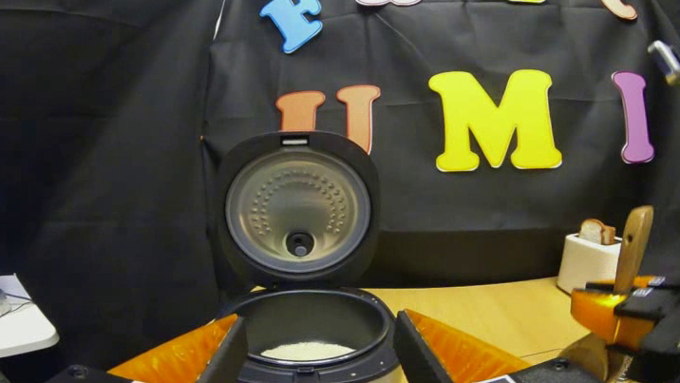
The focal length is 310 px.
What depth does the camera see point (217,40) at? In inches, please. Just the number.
35.5

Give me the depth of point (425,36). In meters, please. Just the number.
0.683

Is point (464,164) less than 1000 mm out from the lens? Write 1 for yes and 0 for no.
1

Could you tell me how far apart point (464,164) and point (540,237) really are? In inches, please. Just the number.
11.3

